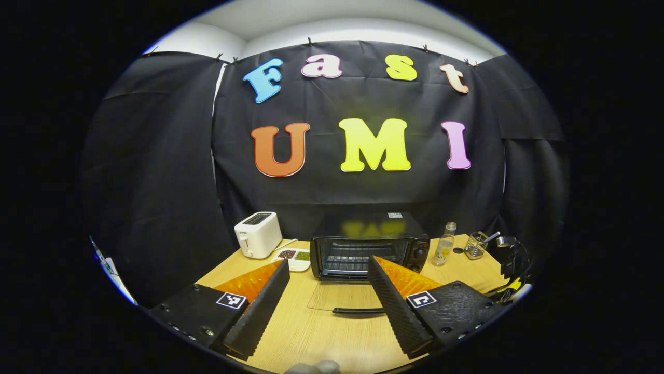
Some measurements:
Q1. Give the depth of the spot at pixel (302,215) relative to the camera. No need to be exact.
A1. 0.78 m

Q2. Give the depth of the spot at pixel (344,298) relative to the camera. No need to be exact.
A2. 0.37 m

Q3. Give the depth of the spot at pixel (308,154) relative to the camera. No need to be exact.
A3. 0.76 m

Q4. Give the depth of the spot at pixel (410,109) relative to the camera. No need to be exact.
A4. 0.66 m

Q5. Give the depth of the spot at pixel (206,269) relative to the camera. No need to be exact.
A5. 0.63 m

